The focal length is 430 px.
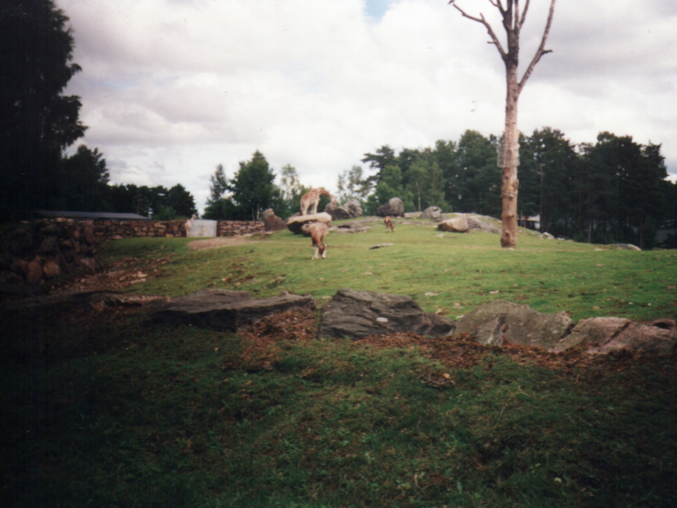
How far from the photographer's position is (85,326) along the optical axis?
6790 millimetres

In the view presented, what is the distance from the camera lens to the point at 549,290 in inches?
306

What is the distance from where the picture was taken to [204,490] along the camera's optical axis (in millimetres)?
3815

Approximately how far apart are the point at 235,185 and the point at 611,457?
11.9 meters

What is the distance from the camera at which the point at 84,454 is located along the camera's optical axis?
425 centimetres

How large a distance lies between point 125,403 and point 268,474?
2080 mm

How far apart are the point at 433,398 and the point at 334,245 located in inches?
551

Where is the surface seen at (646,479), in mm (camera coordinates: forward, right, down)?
(3415, 2497, 1821)

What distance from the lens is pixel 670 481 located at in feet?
11.0

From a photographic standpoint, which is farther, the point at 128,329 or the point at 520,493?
the point at 128,329

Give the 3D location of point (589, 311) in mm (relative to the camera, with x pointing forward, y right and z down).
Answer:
(6479, 3842, 882)

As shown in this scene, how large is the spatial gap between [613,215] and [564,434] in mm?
18799

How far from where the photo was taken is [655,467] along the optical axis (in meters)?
3.47

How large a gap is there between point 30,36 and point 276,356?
7232mm

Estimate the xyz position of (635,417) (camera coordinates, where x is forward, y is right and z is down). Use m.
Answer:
(3.94, 2.77, 1.52)

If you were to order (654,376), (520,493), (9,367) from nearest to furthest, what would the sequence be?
(520,493) → (654,376) → (9,367)

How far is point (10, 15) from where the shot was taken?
23.9 feet

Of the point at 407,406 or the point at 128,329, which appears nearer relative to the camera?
the point at 407,406

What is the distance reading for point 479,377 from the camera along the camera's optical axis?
4.89 meters

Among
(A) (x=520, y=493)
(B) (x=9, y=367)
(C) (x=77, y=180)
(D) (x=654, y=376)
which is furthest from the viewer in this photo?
(C) (x=77, y=180)

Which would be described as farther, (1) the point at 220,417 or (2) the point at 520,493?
(1) the point at 220,417

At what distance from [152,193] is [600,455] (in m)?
10.8

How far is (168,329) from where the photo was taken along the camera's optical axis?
6.43 meters
